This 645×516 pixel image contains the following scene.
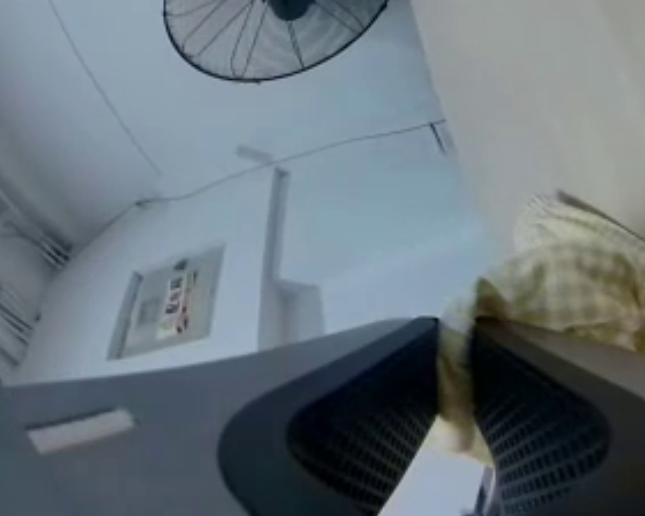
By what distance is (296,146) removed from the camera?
1633 mm

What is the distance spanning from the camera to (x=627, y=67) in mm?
80

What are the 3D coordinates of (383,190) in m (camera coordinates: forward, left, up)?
(1.366, -0.232, 0.263)

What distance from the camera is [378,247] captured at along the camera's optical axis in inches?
49.10

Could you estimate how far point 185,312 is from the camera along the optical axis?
139.6cm

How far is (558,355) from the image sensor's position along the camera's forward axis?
0.074 meters

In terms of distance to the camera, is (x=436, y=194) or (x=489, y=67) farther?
(x=436, y=194)

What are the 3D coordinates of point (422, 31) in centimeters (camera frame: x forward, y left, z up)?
(44.1, -13.3, 34.2)

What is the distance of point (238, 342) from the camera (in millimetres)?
1174

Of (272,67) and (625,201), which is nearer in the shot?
(625,201)

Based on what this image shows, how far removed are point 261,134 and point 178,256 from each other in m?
0.645

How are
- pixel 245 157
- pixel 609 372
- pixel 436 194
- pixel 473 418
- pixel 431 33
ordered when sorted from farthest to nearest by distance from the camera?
pixel 245 157 → pixel 436 194 → pixel 431 33 → pixel 473 418 → pixel 609 372

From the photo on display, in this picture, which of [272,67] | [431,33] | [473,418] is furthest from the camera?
[272,67]

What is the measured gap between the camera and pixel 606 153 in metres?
0.118

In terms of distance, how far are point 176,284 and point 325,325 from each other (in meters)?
0.670

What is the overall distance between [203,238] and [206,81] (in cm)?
66.4

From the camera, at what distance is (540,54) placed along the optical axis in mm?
141

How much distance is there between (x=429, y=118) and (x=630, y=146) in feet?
4.906

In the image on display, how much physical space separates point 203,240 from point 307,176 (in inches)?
20.65

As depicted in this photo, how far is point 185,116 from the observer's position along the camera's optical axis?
1.581 metres

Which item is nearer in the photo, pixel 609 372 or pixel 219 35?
pixel 609 372

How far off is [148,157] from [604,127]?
1969 mm

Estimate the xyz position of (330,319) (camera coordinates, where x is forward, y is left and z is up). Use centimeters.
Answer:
(124.2, -2.3, -20.4)
